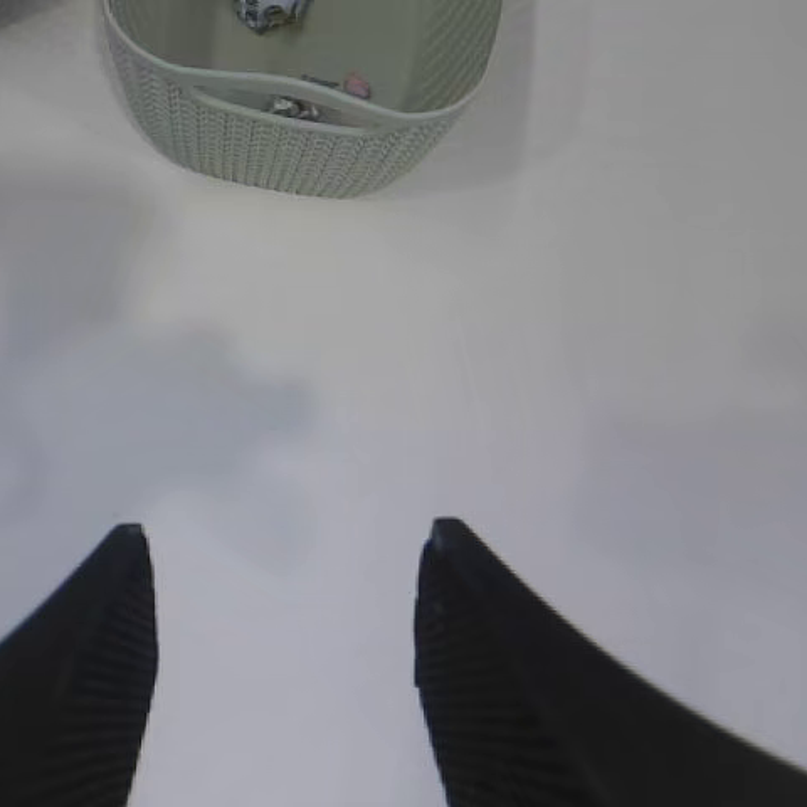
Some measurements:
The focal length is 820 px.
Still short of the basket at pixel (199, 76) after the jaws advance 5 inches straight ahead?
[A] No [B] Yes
B
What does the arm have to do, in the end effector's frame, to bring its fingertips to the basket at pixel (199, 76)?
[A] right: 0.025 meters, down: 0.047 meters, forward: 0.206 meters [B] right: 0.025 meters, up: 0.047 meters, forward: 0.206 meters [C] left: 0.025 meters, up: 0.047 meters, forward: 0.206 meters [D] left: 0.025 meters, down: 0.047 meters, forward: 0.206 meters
C
